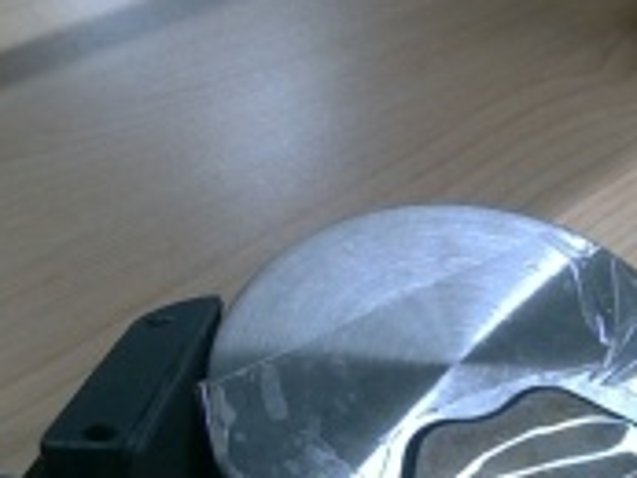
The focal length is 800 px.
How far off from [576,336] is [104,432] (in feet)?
0.162

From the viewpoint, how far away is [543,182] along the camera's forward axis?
39.5 cm

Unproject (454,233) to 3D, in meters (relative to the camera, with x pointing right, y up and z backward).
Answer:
(0.017, 0.001, -0.100)

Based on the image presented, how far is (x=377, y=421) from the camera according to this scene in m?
0.079

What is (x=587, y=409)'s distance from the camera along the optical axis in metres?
0.078

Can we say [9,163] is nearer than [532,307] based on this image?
No

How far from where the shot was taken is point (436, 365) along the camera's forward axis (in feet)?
0.274

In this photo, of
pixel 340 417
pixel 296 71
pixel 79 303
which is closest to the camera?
pixel 340 417

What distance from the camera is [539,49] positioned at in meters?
0.493

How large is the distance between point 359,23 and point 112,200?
0.702 ft

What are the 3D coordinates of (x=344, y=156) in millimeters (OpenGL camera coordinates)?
(14, 41, -413)

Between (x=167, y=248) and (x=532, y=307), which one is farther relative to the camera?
(x=167, y=248)

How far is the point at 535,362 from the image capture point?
3.26 inches

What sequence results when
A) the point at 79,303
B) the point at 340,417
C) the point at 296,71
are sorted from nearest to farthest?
the point at 340,417 < the point at 79,303 < the point at 296,71

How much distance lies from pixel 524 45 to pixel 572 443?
45.6 centimetres

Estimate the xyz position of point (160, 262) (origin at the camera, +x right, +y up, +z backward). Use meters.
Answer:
(-0.069, -0.011, -0.358)

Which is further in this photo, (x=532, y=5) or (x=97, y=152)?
(x=532, y=5)

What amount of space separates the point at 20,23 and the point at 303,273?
48.8cm

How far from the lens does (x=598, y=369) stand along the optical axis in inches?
3.22

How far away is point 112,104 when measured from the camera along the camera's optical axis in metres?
0.454

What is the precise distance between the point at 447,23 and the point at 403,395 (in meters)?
0.471

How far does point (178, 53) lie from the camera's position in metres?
0.494

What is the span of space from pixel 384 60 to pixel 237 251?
18.3 centimetres
